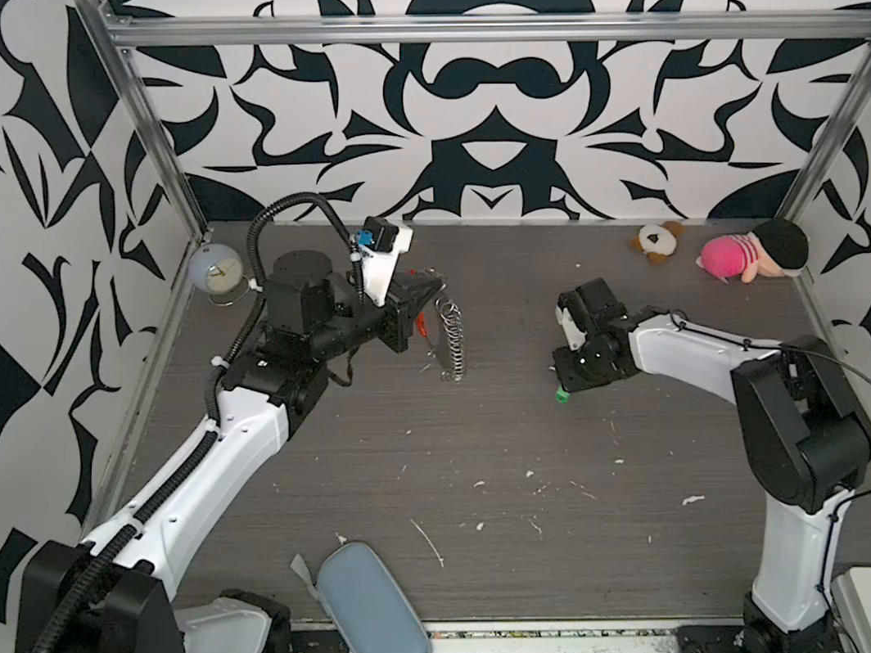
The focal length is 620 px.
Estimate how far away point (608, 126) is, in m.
1.129
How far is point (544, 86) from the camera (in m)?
1.065
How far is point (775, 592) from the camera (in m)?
0.638
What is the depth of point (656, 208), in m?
1.280
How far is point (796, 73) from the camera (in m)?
1.053
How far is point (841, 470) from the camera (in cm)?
53.4
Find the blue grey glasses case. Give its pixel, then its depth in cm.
(362, 592), 78.1 cm
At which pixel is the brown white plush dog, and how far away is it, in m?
(656, 243), 1.183 m
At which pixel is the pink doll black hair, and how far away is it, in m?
(776, 247), 1.120 m
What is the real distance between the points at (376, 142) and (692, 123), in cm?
57.7
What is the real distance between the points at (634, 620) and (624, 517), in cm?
13.3
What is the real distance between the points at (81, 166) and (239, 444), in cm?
64.0
